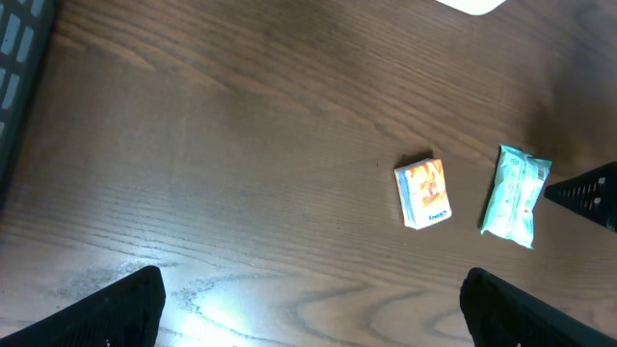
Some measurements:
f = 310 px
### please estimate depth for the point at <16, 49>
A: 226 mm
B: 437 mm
A

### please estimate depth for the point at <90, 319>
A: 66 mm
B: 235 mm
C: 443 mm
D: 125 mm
A

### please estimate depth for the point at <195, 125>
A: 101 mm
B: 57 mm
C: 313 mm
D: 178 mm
C

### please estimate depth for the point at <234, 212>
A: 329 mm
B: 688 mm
A

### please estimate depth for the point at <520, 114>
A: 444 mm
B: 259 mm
A

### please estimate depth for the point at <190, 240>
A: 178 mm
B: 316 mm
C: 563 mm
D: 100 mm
B

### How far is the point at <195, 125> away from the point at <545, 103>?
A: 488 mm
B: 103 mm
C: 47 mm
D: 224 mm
A

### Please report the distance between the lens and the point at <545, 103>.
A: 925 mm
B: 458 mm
B

